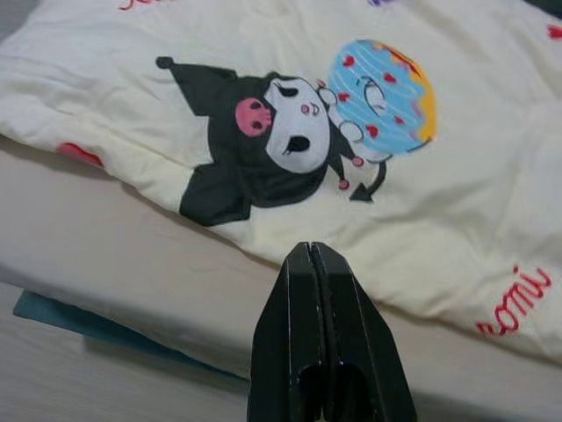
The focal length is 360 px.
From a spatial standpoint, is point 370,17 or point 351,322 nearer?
point 351,322

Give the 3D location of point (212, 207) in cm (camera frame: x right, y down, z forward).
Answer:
(-6.6, 0.0, 32.8)

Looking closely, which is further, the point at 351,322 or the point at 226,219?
the point at 226,219

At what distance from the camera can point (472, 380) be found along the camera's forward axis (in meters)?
0.310

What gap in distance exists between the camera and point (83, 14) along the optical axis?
1.320 ft

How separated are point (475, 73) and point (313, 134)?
0.657 feet

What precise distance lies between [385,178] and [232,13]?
25.5 centimetres

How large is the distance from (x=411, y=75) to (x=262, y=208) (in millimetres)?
214

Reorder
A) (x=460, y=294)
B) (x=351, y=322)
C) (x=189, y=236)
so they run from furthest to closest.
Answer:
(x=189, y=236), (x=460, y=294), (x=351, y=322)

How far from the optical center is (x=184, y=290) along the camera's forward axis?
0.332 meters

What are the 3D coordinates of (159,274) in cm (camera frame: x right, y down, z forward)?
(-11.9, 6.5, 33.8)

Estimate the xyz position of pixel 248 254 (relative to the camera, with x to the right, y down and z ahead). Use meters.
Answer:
(-0.033, 0.045, 0.334)

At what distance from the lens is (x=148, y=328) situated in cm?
35.7

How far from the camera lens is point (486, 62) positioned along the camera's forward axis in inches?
15.39

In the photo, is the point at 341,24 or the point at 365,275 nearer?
the point at 365,275

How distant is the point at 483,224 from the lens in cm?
31.6

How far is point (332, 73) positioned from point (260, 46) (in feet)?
0.274

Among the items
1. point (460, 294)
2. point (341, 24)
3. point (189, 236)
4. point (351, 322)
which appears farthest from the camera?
point (341, 24)

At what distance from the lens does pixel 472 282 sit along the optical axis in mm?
303

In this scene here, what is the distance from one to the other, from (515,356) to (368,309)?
1.054ft

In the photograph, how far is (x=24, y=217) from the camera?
14.33 inches

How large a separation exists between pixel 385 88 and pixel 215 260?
0.242 metres

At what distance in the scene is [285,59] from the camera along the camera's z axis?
0.373 meters
